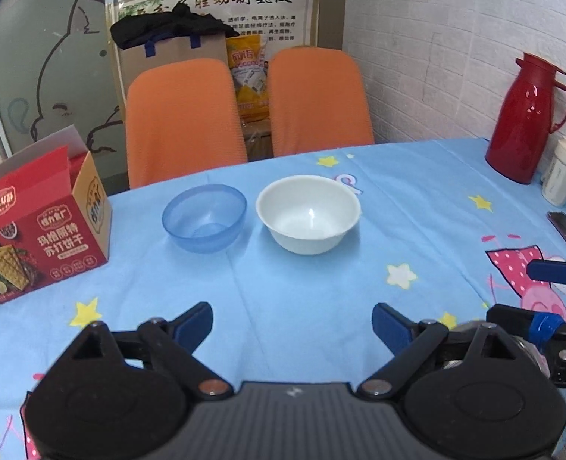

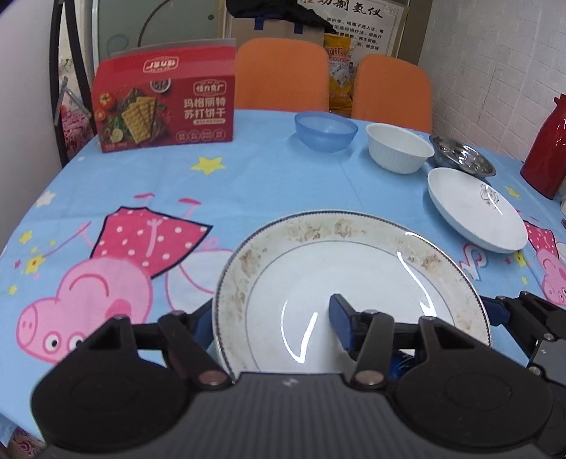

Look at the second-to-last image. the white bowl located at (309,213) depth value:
0.357 meters
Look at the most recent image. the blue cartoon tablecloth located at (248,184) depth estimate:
0.317 meters
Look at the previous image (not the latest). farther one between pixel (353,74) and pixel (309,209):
Pixel (353,74)
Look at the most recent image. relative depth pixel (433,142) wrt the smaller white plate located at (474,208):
0.064 meters
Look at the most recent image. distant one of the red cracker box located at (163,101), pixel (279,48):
Pixel (279,48)
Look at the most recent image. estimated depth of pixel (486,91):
0.710 meters
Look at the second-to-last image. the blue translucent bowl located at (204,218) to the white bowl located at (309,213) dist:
0.137 meters
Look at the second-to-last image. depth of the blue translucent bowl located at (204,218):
0.358 meters
